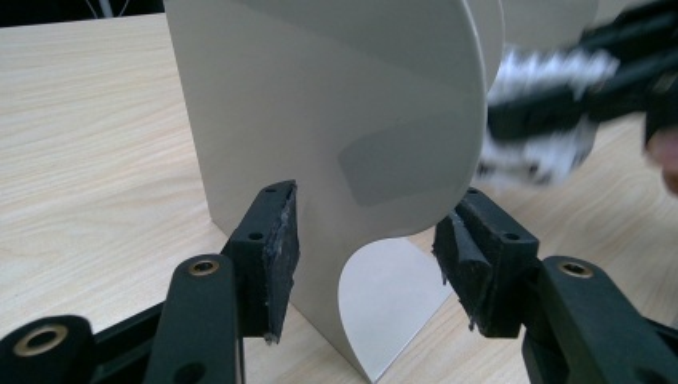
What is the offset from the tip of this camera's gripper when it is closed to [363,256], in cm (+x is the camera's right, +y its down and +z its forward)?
(0.6, 3.3, 10.5)

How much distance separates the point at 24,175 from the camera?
236 millimetres

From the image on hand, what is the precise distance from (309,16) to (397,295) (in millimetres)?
161

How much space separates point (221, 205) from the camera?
20.3 centimetres

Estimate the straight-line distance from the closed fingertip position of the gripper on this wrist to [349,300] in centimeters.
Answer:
9.8

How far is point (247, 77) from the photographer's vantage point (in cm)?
11.6

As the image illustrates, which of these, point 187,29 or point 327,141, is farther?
point 187,29

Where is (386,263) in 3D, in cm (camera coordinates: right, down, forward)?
(2.9, 4.4, 21.6)

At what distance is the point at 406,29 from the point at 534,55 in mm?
151

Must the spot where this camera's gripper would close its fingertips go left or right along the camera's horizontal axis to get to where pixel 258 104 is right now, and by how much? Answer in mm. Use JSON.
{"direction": "left", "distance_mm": 37}

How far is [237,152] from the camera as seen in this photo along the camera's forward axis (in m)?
0.16

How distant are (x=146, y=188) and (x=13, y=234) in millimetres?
74

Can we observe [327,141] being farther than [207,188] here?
No

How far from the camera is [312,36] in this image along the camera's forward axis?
3.29 inches

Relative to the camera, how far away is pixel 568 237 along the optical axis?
248mm

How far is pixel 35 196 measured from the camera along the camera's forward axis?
0.22 m

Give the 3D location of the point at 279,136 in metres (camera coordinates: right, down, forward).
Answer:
(-0.020, -0.019, 0.118)

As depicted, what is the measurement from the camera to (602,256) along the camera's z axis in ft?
0.78

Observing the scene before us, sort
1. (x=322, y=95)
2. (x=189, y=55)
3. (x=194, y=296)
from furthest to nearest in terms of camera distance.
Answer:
(x=189, y=55) > (x=322, y=95) > (x=194, y=296)

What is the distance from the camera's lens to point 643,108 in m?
0.14

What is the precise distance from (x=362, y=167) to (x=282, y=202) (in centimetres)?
2.3

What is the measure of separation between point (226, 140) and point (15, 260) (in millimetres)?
142

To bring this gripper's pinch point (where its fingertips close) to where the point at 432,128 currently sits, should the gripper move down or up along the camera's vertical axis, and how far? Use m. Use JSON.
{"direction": "up", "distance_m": 0.021}

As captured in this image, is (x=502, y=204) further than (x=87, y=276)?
Yes

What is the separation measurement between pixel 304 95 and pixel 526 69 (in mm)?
134

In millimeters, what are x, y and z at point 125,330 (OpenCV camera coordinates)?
(-39, 25, 63)

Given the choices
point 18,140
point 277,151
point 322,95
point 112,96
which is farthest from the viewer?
point 112,96
